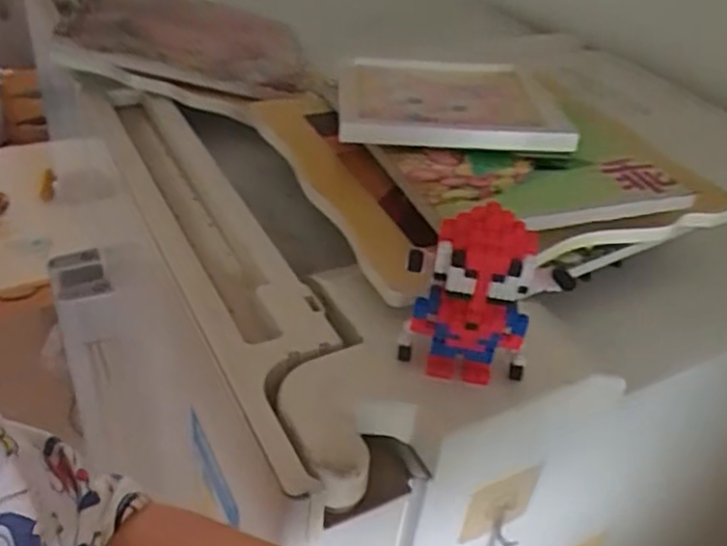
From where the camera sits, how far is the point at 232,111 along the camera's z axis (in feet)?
2.17

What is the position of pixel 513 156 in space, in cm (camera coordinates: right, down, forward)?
(10.7, -8.3, 49.5)

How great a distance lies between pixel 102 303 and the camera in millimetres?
865

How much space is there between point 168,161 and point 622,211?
0.40 metres

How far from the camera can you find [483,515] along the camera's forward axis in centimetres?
44.5

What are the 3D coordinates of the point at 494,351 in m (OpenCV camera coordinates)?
(0.073, 0.044, 0.386)

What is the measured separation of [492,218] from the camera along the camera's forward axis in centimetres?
34.1

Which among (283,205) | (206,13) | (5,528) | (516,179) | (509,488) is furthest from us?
(206,13)

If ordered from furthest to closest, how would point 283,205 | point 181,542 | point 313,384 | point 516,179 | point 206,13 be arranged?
point 206,13 > point 283,205 > point 516,179 > point 313,384 > point 181,542

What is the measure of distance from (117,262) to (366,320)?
534 millimetres

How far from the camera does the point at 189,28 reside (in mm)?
808

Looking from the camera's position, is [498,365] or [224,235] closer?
[498,365]

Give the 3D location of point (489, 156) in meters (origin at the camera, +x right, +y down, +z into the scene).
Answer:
(0.090, -0.084, 0.496)

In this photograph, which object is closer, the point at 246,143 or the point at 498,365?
the point at 498,365

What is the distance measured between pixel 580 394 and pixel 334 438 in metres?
0.15

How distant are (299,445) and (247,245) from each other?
0.19 m

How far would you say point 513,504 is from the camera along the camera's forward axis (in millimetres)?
443

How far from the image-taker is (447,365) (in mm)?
400

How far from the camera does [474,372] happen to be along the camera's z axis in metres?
0.40

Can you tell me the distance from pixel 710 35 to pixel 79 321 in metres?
0.78

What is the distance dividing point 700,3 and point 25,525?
61.7 centimetres

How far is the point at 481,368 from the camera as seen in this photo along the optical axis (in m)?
0.40

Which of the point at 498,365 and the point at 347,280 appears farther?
the point at 347,280
